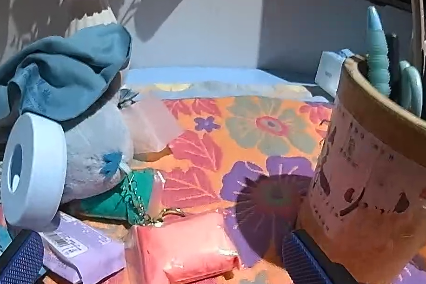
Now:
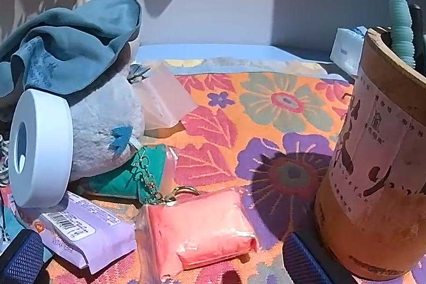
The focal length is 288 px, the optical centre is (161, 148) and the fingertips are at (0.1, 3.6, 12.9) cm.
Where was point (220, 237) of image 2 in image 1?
[204, 256]
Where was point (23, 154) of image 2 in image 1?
[18, 174]
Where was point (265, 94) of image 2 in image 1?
[250, 118]
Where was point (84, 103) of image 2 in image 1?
[77, 129]
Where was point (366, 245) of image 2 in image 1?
[345, 260]
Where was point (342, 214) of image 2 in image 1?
[321, 232]
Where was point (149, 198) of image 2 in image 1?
[137, 219]
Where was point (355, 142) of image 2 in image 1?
[331, 165]
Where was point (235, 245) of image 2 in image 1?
[218, 263]
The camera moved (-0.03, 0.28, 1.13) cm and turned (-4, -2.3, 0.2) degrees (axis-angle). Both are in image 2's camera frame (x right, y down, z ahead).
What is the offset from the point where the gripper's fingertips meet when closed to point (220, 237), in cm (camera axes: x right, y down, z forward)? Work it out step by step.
Same point in image 1: (204, 256)
Lens distortion: small
Corrected for the turn = (204, 256) rotated by (4, 2.3, -0.2) degrees = (215, 234)
Disparity in x = 215 - 220 = -5 px, too small to triangulate
Depth ≈ 14.3 cm
Right of the camera ≈ 3.1 cm
Down from the camera ≈ 4.7 cm
From the fingertips = (right, down, depth) - fingertips = (3.1, 4.7, 14.3) - (0.1, 3.6, 12.9) = (3.0, 1.1, 1.4) cm
If I closed now, would that point be between the fingertips? maybe
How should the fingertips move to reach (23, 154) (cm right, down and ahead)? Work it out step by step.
Same point in image 1: (18, 174)
Lens distortion: too large to triangulate
Depth ≈ 15.4 cm
Right of the camera ≈ -8.0 cm
Down from the camera ≈ 0.3 cm
From the fingertips = (right, down, depth) - fingertips = (-8.0, 0.3, 15.4) - (0.1, 3.6, 12.9) = (-8.1, -3.3, 2.5) cm
If I closed now, would that point be between the fingertips? no
